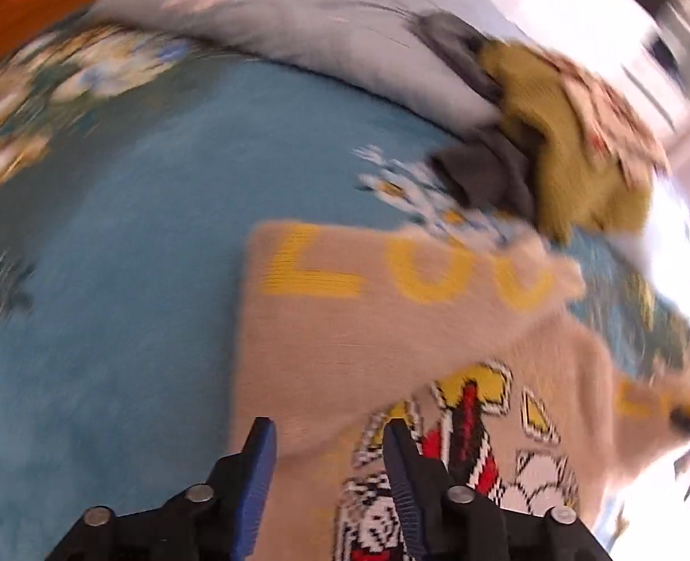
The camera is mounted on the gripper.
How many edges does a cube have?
12 edges
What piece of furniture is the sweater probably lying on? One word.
Bed
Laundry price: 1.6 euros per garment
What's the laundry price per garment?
1.6 euros
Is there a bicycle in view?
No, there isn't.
The point at (169, 430) is how far from the camera? I need it in inches. Format: JSON
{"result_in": 7.4}
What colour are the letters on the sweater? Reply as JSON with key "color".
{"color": "yellow"}
